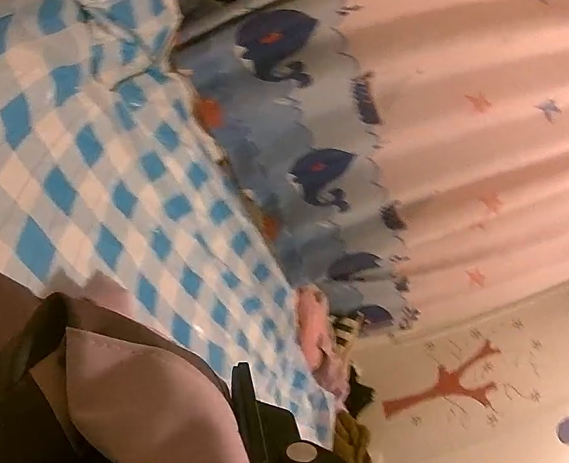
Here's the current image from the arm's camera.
Measured from the camera, the pink curtain near (497, 115) is 1.15 meters away.
In terms of distance to the camera, between the blue-and-white checked bed cover near (54, 147) and the pink-and-brown garment near (157, 436) the larger belongs to the blue-and-white checked bed cover.
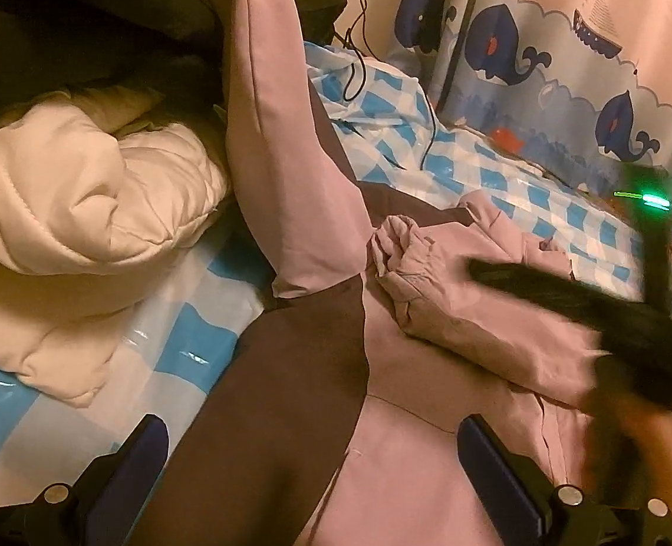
Measured from the camera, the big pink garment near (408, 499) is 0.19 meters away.
In terms of distance to the camera, between point (411, 480) and the whale curtain near (549, 51) the larger belongs to the whale curtain near (549, 51).
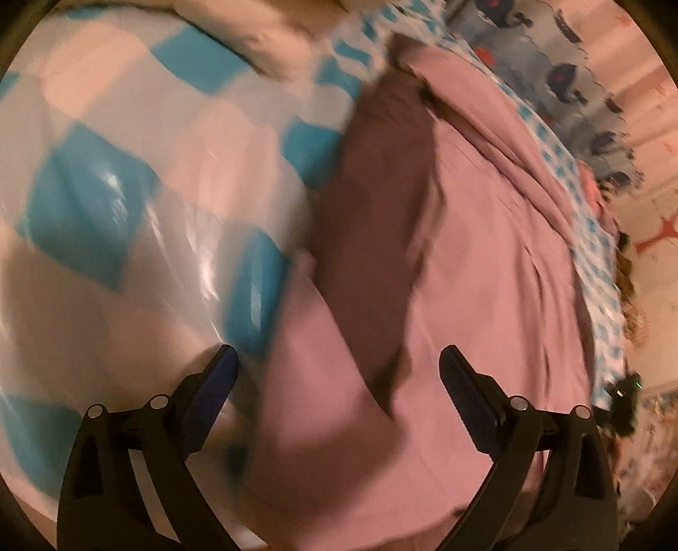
Measured from the camera, point (181, 406) is 0.06 meters away.
In terms of distance to the camera, between point (217, 382) and point (467, 81) the larger belongs to point (467, 81).
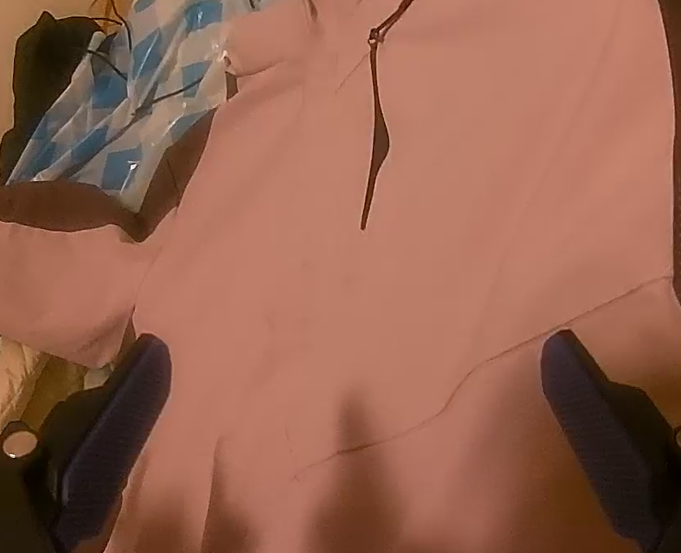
Measured from the camera, point (67, 66) is 0.62 meters away.
In terms of distance to the camera, between point (678, 136) and point (601, 448) the larger belongs to point (678, 136).
